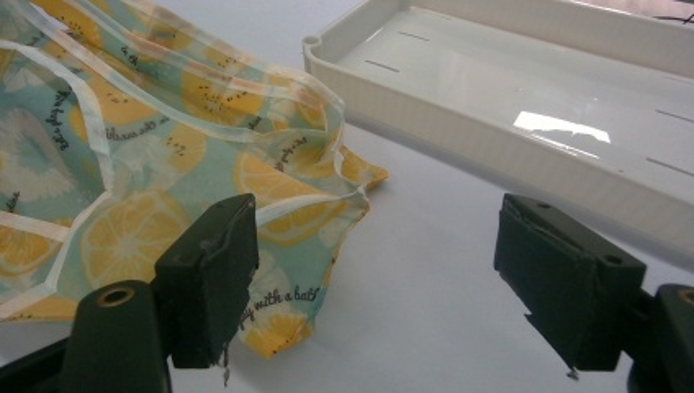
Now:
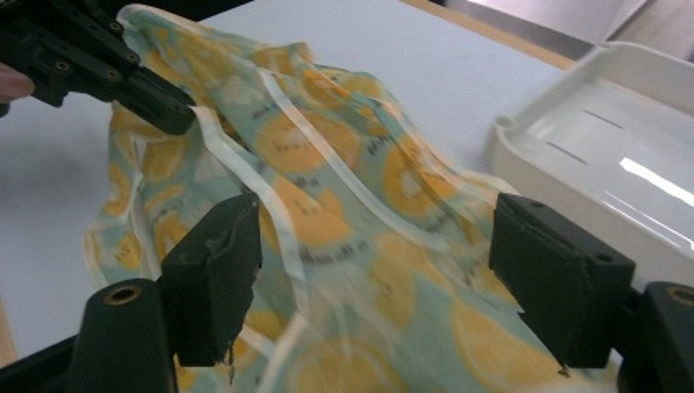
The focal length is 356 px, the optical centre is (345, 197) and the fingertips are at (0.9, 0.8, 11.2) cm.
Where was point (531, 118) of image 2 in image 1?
[344, 41]
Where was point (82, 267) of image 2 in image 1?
out of view
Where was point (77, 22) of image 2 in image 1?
out of view
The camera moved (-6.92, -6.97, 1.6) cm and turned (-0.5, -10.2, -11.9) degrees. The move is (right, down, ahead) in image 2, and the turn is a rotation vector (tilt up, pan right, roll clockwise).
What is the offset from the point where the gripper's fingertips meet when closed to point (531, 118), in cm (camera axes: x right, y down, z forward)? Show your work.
In image 1: (344, 41)
Lens distortion: small
Without the rotation = (344, 41) rotated by (0.5, 10.2, 11.9) degrees = (441, 43)
Shift in x = 441 − 531 = -90 px
Pixels from centre = 441 − 345 = 96 px
Depth = (focal length × move right − pixels from centre × move ahead) ÷ shift = (356 × (-6.92) − 96 × 1.6) ÷ (-90) = (-2463.52 − 153.6) ÷ (-90) = -2617.12 ÷ (-90) = 29.1 cm
Right of the camera = (x − centre x) × depth ÷ focal length = (531 − 345) × 29.1 ÷ 356 = 15.2 cm
Down from the camera = (y − centre y) × depth ÷ focal length = (118 − 197) × 29.1 ÷ 356 = -6.5 cm
From the fingertips = (right, down, depth) − fingertips = (15.2, -6.5, 29.1) − (0.9, 0.8, 11.2) = (14.3, -7.3, 17.9) cm
Would the fingertips close on that exact spot? no
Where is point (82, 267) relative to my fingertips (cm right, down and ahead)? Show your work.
In image 1: out of view, so can't triangulate
Estimated depth ≈ 24.7 cm
Right of the camera ≈ -18.4 cm
Down from the camera ≈ 4.9 cm
From the fingertips = (right, down, depth) − fingertips = (-18.4, 4.9, 24.7) − (0.9, 0.8, 11.2) = (-19.3, 4.1, 13.5) cm
Would the fingertips close on that exact spot? no
